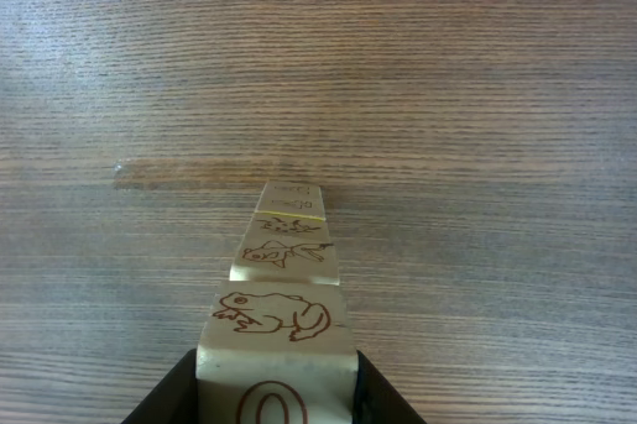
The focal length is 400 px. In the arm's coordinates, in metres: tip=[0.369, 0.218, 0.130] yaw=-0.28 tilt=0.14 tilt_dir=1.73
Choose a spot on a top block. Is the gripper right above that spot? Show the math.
Top block: pixel (288, 198)
Where the gripper would land: (275, 368)
Offset right in the image ≈ 0.000 m
Offset up in the image ≈ 0.016 m
Image right, in the arm's axes = (cos(yaw), sin(yaw)) = (cos(-0.28), sin(-0.28)) = (0.961, -0.276)
Image up, in the arm's axes = (-sin(yaw), cos(yaw)) = (0.276, 0.961)
Move = offset right * image right + offset up * image up = 0.000 * (0.961, -0.276) + 0.016 * (0.276, 0.961) = (0.004, 0.015) m
New position = tip + move = (0.369, 0.218) + (0.004, 0.015) = (0.373, 0.233) m
Length of the move = sqrt(0.004^2 + 0.015^2) = 0.016 m
Lined up (within 0.02 m)? 0.016 < 0.02, so yes
